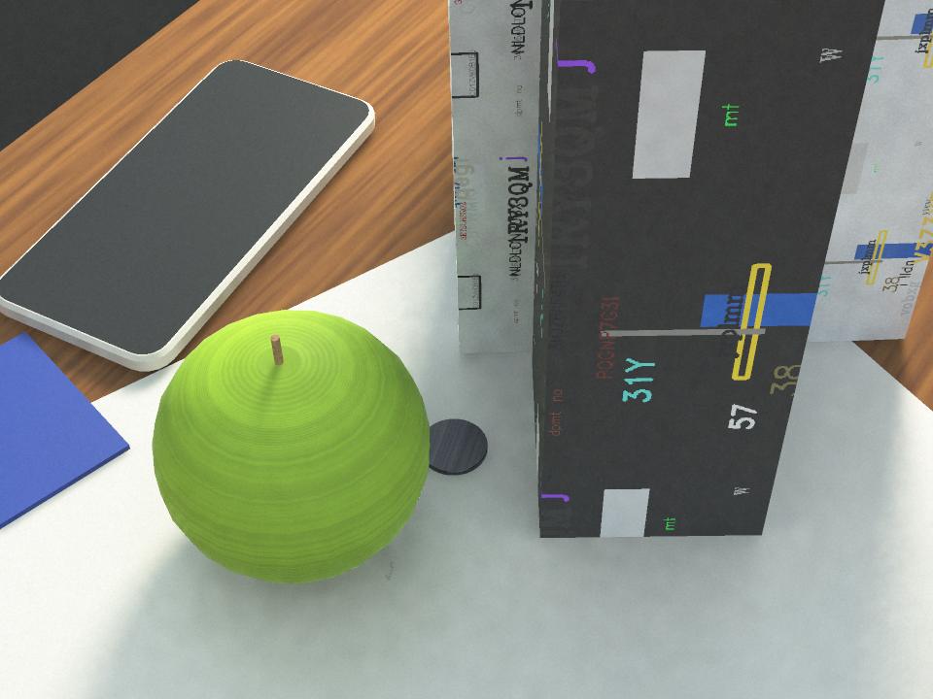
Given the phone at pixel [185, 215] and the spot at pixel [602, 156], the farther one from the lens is the phone at pixel [185, 215].
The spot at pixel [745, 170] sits 35.5 cm from the camera.
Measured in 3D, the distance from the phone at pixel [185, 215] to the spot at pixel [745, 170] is 26.6 cm.
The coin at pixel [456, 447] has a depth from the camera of 49.2 cm.
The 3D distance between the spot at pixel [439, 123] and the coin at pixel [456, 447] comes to 16.8 cm.
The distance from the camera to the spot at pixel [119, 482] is 48.7 cm.
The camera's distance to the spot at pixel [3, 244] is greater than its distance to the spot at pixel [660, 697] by 13.0 cm.
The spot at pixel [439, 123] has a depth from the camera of 60.5 cm.
